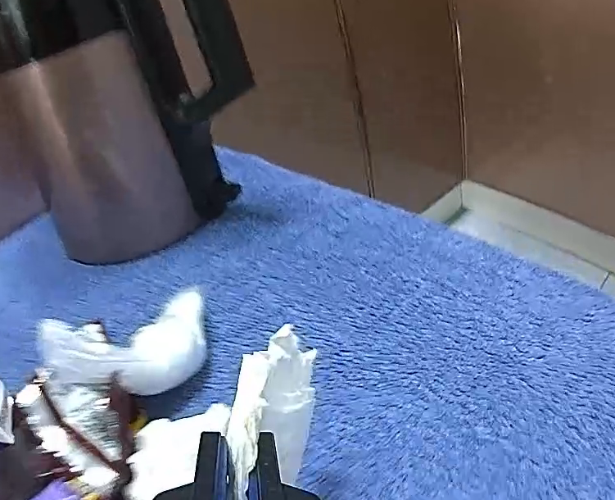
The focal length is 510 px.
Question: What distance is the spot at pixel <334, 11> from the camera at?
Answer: 26.7 in

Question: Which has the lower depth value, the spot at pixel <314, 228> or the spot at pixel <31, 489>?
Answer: the spot at pixel <31, 489>

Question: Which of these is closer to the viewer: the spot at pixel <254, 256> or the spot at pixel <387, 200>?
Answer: the spot at pixel <254, 256>

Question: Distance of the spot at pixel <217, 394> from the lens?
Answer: 9.5 in

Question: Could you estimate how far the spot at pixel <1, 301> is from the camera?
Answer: 13.6 in

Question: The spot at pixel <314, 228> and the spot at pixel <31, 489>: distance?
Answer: 9.5 in

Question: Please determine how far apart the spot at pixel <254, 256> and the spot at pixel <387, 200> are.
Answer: 23.9 in

